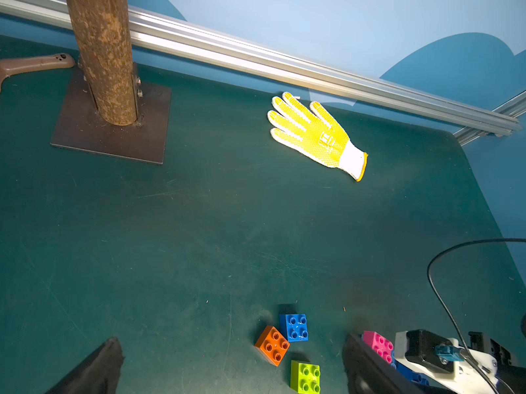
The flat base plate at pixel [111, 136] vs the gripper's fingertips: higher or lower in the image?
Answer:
higher
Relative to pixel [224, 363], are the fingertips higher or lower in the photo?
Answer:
higher
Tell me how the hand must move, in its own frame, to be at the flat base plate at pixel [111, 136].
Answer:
17.6 cm left, 3.0 cm up and 26.8 cm forward
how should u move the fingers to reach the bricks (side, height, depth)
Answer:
5.0 cm right, 18.4 cm down and 11.3 cm forward
